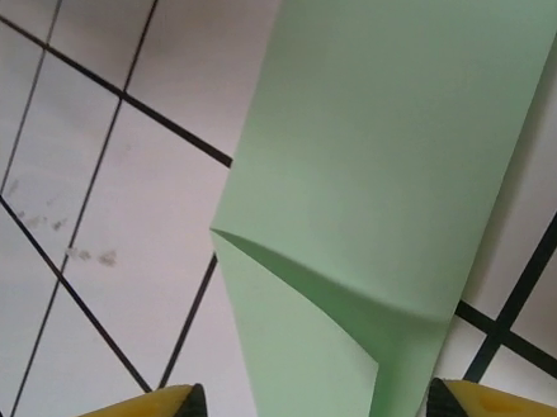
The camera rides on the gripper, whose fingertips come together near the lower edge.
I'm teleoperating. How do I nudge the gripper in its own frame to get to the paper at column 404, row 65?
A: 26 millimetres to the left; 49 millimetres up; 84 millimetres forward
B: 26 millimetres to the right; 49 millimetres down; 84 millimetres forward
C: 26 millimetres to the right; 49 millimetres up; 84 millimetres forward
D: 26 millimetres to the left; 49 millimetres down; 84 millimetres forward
C
